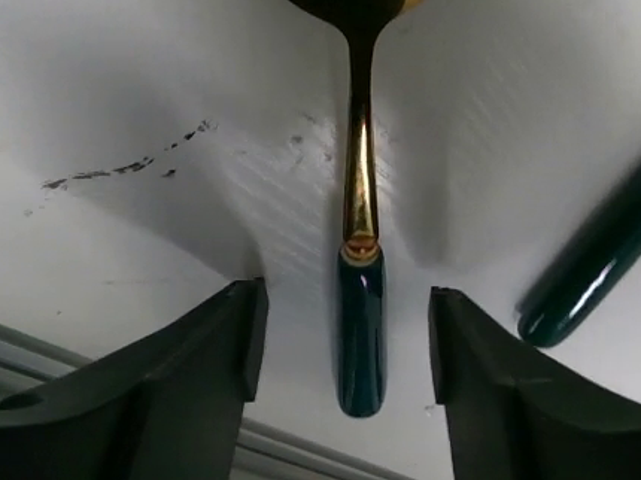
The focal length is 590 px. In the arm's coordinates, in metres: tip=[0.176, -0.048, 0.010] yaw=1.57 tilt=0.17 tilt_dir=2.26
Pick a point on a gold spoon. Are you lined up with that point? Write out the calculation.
Gold spoon: at (361, 316)
Where the gripper would land: (342, 297)
Error right in the picture ≈ 0.004 m
Error up in the picture ≈ -0.001 m
Picture right, in the arm's axes = (cos(yaw), sin(yaw)) = (cos(1.57), sin(1.57)) = (0.001, 1.000)
Picture up, in the arm's axes = (-sin(yaw), cos(yaw)) = (-1.000, 0.001)
Move = error right × picture right + error up × picture up = 0.004 × (0.001, 1.000) + (-0.001) × (-1.000, 0.001) = (0.001, 0.004) m
Target = tip + move = (0.176, -0.048) + (0.001, 0.004) = (0.177, -0.044) m
Length of the move = √(0.001² + 0.004²) = 0.004 m
Lined up (within 0.02 m)? 0.004 < 0.02, so yes
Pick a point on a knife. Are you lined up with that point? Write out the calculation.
Knife: at (635, 219)
Where the gripper would land: (342, 297)
Error right in the picture ≈ 0.071 m
Error up in the picture ≈ 0.022 m
Picture right, in the arm's axes = (cos(yaw), sin(yaw)) = (cos(1.57), sin(1.57)) = (0.001, 1.000)
Picture up, in the arm's axes = (-sin(yaw), cos(yaw)) = (-1.000, 0.001)
Move = error right × picture right + error up × picture up = 0.071 × (0.001, 1.000) + 0.022 × (-1.000, 0.001) = (-0.022, 0.071) m
Target = tip + move = (0.176, -0.048) + (-0.022, 0.071) = (0.154, 0.023) m
Length of the move = √((-0.022)² + 0.071²) = 0.074 m
Lined up (within 0.02 m)? 0.074 ≥ 0.02, so no
